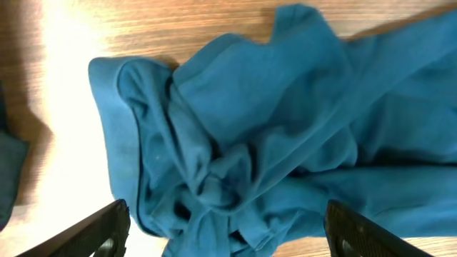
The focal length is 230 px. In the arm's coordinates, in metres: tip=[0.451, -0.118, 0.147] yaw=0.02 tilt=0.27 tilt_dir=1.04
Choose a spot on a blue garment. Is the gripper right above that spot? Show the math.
Blue garment: pixel (297, 121)
Going straight down, the gripper lands at: (212, 147)
Error right in the image ≈ 0.075 m
Error up in the image ≈ 0.014 m
Image right, in the arm's axes = (cos(yaw), sin(yaw)) = (cos(0.02), sin(0.02)) = (1.000, 0.020)
Image up, in the arm's axes = (-sin(yaw), cos(yaw)) = (-0.020, 1.000)
Move = error right × image right + error up × image up = 0.075 × (1.000, 0.020) + 0.014 × (-0.020, 1.000) = (0.075, 0.015) m
Target = tip + move = (0.451, -0.118) + (0.075, 0.015) = (0.526, -0.103) m
Length of the move = √(0.075² + 0.015²) = 0.076 m
Lined up (within 0.02 m)? 0.076 ≥ 0.02, so no
